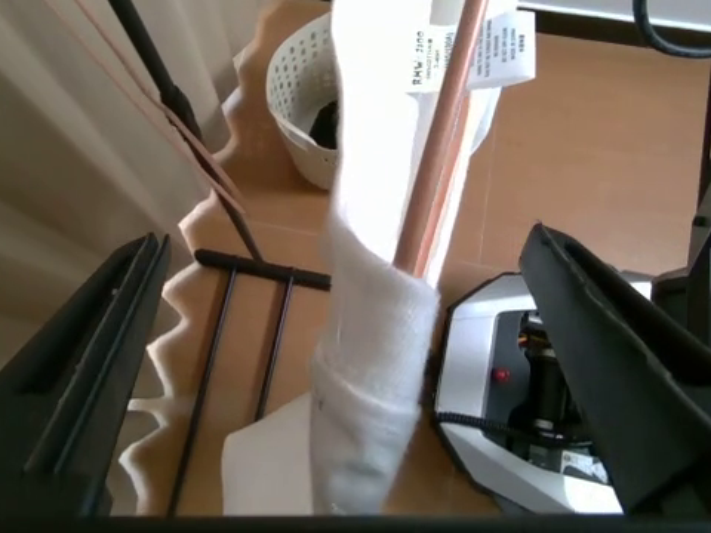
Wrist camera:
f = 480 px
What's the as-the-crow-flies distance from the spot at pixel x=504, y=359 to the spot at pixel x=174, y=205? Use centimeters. 86 cm
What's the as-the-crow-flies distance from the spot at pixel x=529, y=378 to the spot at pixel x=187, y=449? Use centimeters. 87 cm
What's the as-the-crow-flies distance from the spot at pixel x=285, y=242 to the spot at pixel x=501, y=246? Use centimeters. 61 cm
